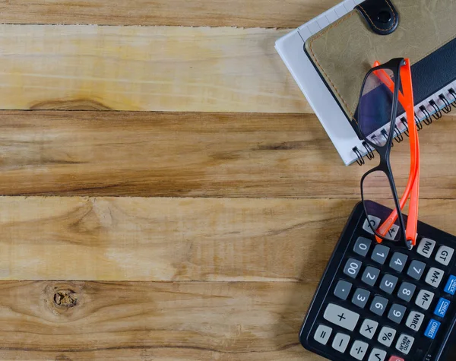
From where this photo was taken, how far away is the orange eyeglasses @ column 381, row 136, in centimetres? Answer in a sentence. The estimated depth of the orange eyeglasses @ column 381, row 136 from the camera is 61.7 centimetres.
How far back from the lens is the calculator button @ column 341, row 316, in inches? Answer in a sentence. The calculator button @ column 341, row 316 sits 24.2 inches from the camera.
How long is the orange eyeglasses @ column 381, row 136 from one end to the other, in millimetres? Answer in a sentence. The overall length of the orange eyeglasses @ column 381, row 136 works out to 133 millimetres.
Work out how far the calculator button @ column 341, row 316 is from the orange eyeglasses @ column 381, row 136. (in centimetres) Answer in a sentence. The segment joining the calculator button @ column 341, row 316 and the orange eyeglasses @ column 381, row 136 has a length of 14.2 centimetres.
